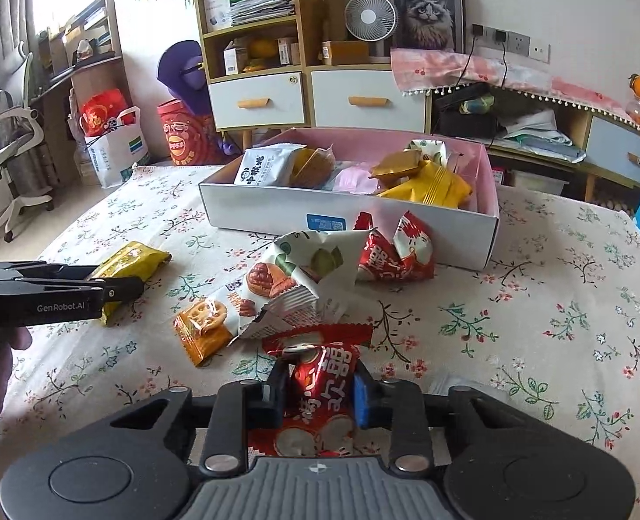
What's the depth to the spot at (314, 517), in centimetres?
3.9 cm.
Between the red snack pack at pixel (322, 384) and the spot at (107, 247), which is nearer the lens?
The red snack pack at pixel (322, 384).
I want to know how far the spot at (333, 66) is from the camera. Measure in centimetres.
88.9 cm.
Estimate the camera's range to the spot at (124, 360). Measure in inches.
7.2 in.
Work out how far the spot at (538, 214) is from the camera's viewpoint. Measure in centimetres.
29.0 cm.
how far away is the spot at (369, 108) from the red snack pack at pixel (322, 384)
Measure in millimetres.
999 mm.
